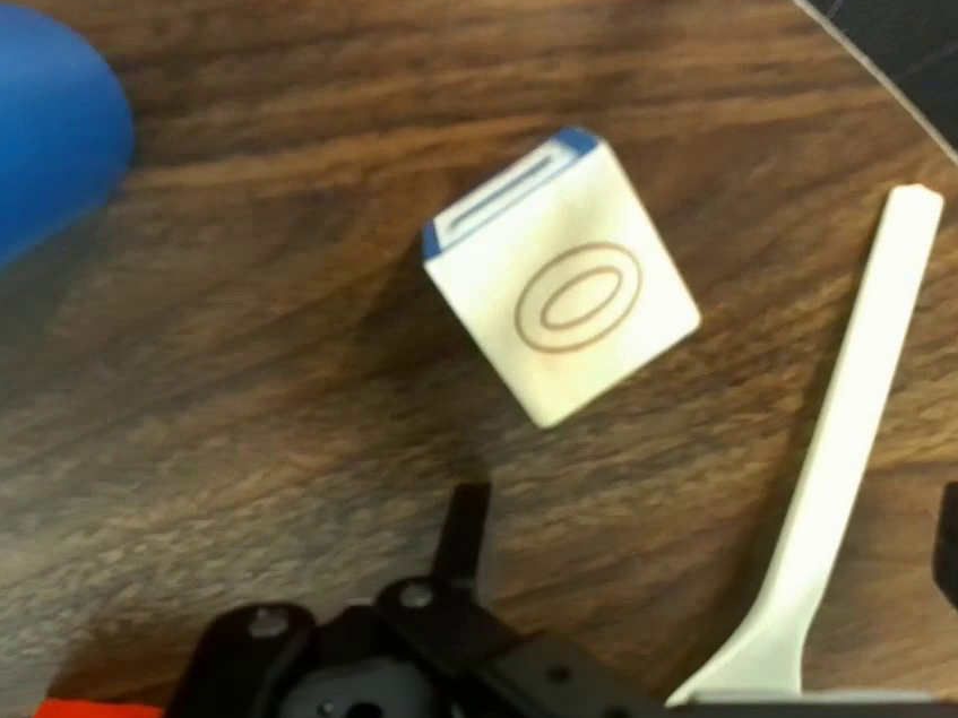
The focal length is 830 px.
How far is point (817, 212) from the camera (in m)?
0.151
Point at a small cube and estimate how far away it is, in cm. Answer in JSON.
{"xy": [546, 260], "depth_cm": 11.4}
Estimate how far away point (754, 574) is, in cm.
18.2
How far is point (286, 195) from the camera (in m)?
0.131
